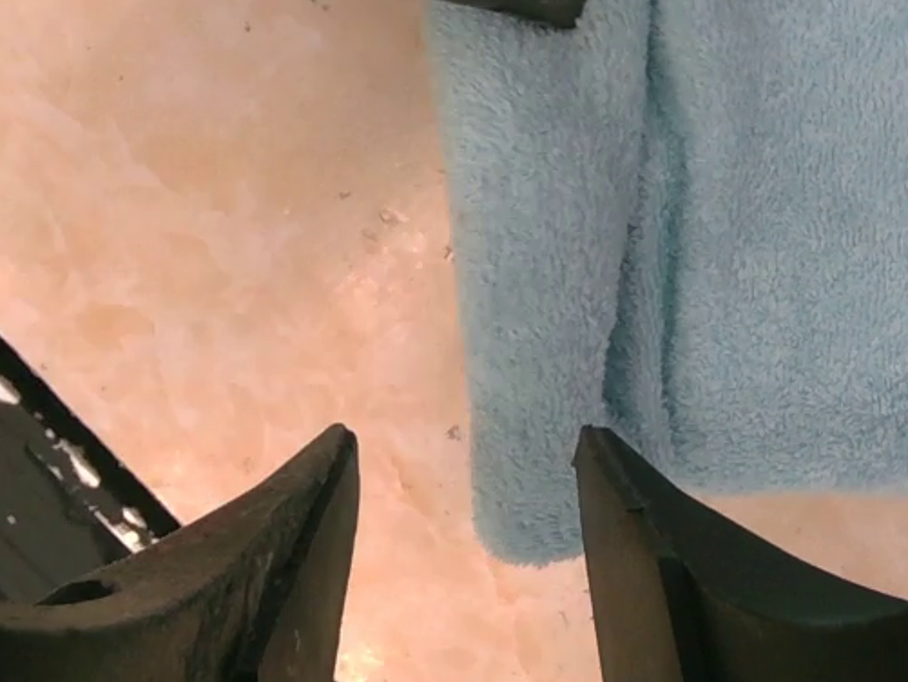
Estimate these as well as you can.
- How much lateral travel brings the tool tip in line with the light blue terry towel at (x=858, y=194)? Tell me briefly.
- About 3.4 inches right, I think.
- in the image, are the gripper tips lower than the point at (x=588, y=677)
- No.
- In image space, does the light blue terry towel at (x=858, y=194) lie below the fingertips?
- No.
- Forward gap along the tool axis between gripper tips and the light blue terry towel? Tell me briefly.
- Around 2.1 inches forward.
